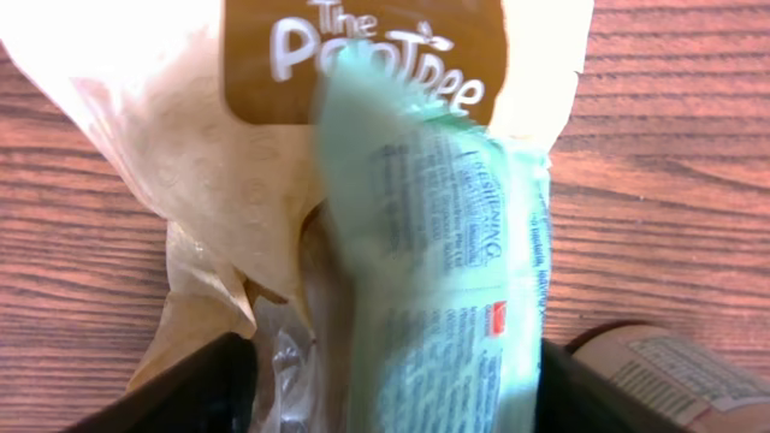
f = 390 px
jaw tip to the green packet at (437,188) distance: 51 mm
